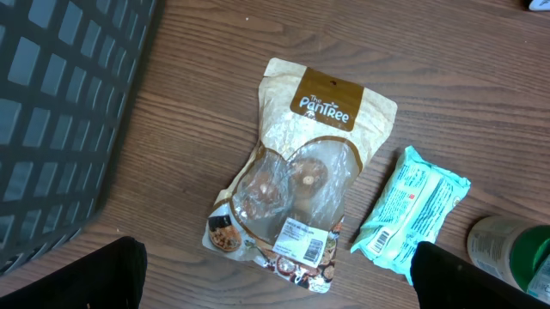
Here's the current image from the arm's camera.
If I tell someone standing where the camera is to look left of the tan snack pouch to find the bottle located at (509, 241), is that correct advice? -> no
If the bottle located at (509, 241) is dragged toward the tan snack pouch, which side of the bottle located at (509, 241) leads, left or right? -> left
